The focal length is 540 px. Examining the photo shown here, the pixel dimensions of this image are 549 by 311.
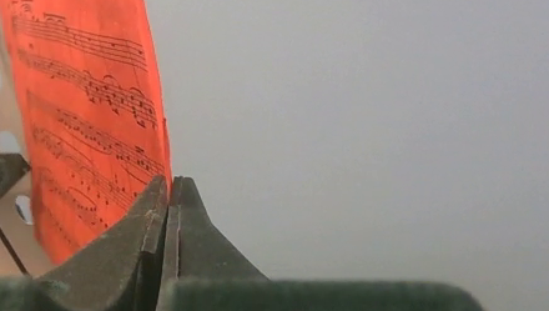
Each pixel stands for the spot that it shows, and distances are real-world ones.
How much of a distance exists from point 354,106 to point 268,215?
0.23 m

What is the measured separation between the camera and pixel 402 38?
2.294ft

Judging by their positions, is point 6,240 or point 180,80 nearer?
point 6,240

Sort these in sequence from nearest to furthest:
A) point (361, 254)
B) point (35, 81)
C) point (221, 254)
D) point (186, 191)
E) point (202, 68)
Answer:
point (221, 254)
point (186, 191)
point (35, 81)
point (202, 68)
point (361, 254)

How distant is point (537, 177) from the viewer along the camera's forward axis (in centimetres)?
73.6

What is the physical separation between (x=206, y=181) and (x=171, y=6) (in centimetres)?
28.5

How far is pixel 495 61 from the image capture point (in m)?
0.68

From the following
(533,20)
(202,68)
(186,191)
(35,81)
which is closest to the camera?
(186,191)

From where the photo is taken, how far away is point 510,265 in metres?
0.80

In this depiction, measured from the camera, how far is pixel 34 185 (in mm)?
276

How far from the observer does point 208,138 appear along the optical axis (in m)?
0.84

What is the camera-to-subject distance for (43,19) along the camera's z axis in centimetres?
19.4

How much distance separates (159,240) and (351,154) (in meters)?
0.70

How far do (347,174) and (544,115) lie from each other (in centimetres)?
25.4

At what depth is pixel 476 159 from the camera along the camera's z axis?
29.34 inches

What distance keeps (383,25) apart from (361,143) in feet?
0.55

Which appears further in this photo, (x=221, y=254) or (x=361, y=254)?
(x=361, y=254)

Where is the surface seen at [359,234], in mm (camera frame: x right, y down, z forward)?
(122, 116, 844)

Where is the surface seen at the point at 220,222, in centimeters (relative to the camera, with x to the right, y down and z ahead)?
(-9.3, 11.1, 90.6)

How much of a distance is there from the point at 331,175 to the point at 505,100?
0.25 metres

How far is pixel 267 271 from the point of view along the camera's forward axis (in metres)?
0.92

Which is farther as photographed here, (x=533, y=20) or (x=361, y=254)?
(x=361, y=254)

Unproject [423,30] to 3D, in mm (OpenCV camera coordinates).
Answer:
(179, -154, 688)
